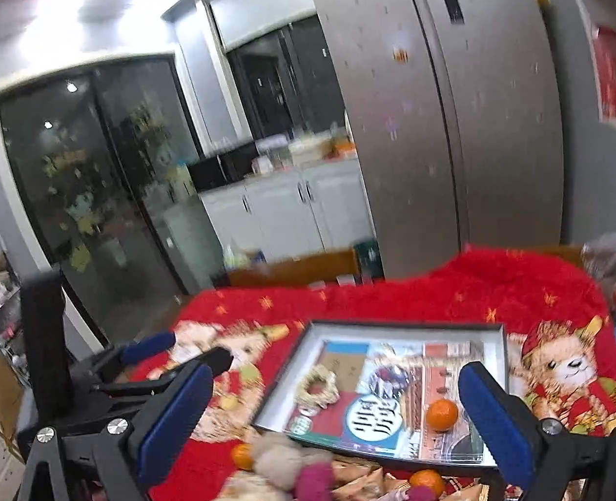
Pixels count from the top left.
Query: Estimate the distance from the camera to the spot at (486,44). Measure in feet. Number only.
Result: 2.5
Query: Please tell me the depth of the spot at (225,186) as seen from the camera. Measure in feet. Number only.
Result: 6.8
Query: Distance between the spot at (486,44) and the spot at (474,60) please
Measure in feet. Number only.
Result: 0.3
